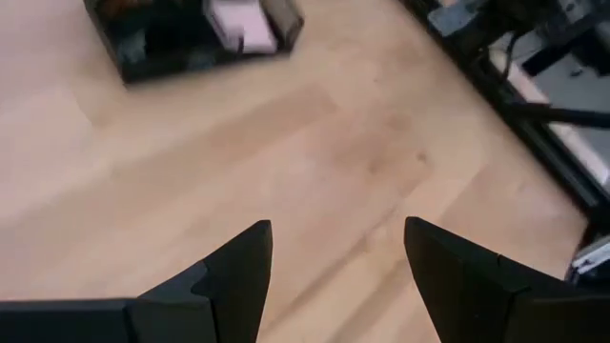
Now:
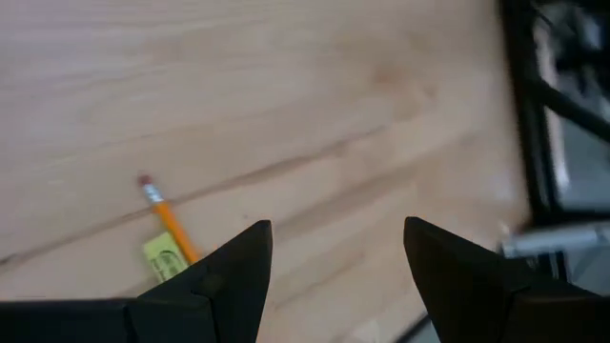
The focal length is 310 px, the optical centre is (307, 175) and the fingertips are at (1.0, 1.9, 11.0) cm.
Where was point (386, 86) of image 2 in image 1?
[382, 171]
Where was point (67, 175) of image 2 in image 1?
out of view
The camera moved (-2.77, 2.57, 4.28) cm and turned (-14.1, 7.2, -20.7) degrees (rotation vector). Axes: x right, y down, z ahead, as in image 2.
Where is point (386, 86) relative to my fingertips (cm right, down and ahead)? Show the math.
Same point in image 1: (382, 171)
Lens distortion: small
With the camera's turn undone = (382, 171) rotated by (14.1, -7.2, 20.7) degrees = (354, 116)
Parallax in x = 354 − 386 = -32 px
Pixels from centre = 354 − 307 = 47 px
Depth = (focal length × move right − pixels from centre × move ahead) / parallax = (310 × (-2.77) − 47 × 4.28) / (-32) = (-858.7 − 201.16) / (-32) = -1059.86 / (-32) = 33.1 cm
Right of the camera = (x − centre x) × depth / focal length = (386 − 307) × 33.1 / 310 = 8.4 cm
Down from the camera = (y − centre y) × depth / focal length = (86 − 175) × 33.1 / 310 = -9.5 cm
From the fingertips = (right, down, depth) − fingertips = (8.4, -9.5, 33.1) − (1.0, 1.9, 11.0) = (7.4, -11.4, 22.1) cm
Between the fingers? no
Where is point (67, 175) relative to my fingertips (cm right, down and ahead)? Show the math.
Same point in image 1: out of view, so can't triangulate
Depth by eye ≈ 18.6 cm
Right of the camera ≈ -14.7 cm
Down from the camera ≈ 0.0 cm
From the fingertips = (right, down, depth) − fingertips = (-14.7, 0.0, 18.6) − (1.0, 1.9, 11.0) = (-15.7, -1.9, 7.6) cm
Between the fingers? no
